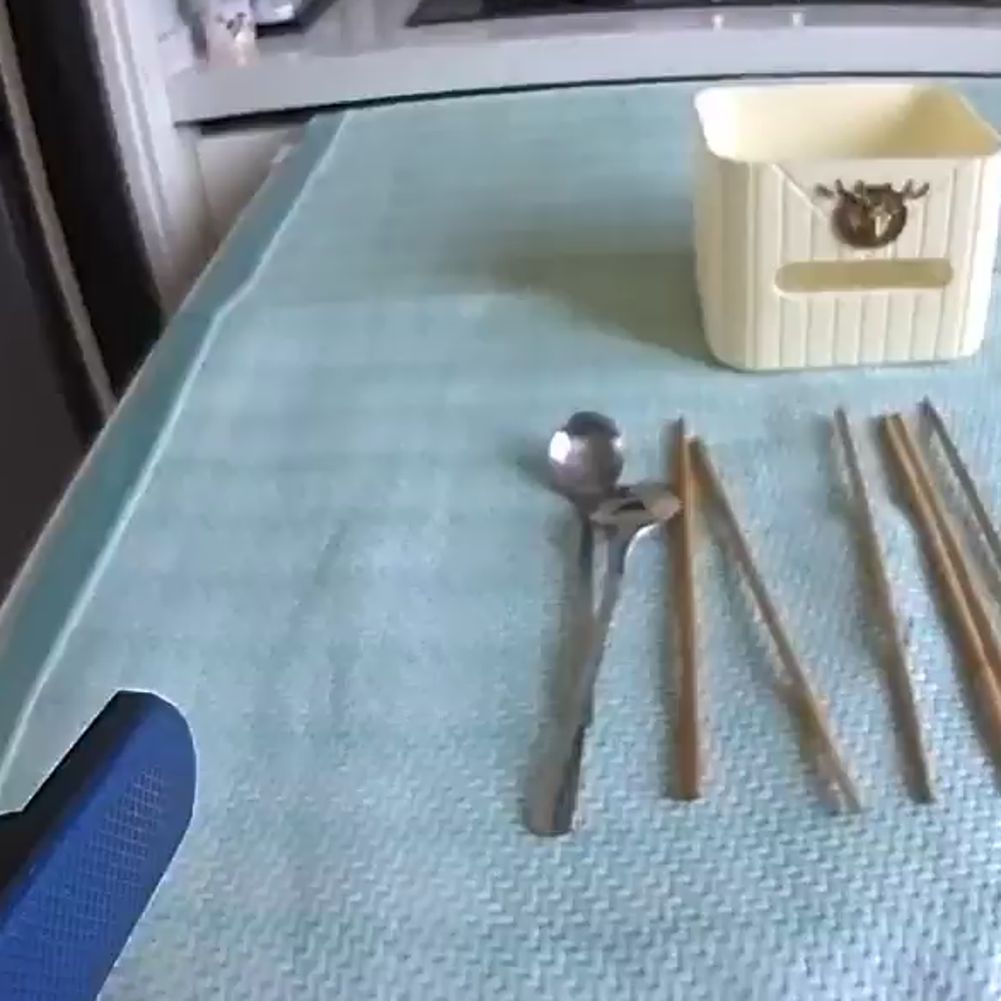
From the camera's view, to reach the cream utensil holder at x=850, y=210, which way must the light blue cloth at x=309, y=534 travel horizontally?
right
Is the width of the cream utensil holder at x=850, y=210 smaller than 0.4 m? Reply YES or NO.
YES
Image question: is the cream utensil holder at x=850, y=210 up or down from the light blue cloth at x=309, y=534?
up
